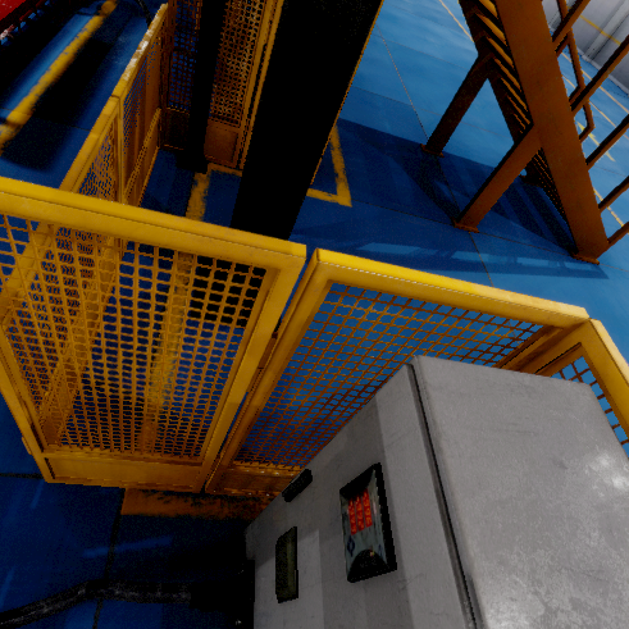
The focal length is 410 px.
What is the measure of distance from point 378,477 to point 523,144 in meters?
5.53

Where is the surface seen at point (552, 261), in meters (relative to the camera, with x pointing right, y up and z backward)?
(3.62, 0.79, -6.60)

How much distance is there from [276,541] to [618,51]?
19.2 ft

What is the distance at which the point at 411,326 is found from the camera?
456cm

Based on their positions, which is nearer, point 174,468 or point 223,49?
point 174,468

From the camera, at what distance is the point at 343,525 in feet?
4.03

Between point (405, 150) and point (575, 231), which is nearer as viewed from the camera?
point (575, 231)

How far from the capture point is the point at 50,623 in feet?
6.75

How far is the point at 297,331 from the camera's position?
4.53 feet

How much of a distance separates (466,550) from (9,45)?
748 centimetres

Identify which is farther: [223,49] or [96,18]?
[96,18]

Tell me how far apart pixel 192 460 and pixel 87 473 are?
0.71m

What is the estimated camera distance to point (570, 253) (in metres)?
6.95

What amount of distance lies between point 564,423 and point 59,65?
274 inches

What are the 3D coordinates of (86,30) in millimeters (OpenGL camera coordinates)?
(-3571, 4422, -6275)

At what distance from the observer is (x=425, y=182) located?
6.86m

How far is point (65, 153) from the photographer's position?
4.38m

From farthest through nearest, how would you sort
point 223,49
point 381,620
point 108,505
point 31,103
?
point 31,103, point 223,49, point 108,505, point 381,620

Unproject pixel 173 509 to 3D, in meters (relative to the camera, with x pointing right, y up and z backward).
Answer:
(-0.94, -1.29, -2.61)

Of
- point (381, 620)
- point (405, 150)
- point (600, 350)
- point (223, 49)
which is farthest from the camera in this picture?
point (405, 150)

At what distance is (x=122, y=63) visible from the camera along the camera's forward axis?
19.7 ft

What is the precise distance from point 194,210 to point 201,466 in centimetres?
306

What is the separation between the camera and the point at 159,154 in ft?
16.2
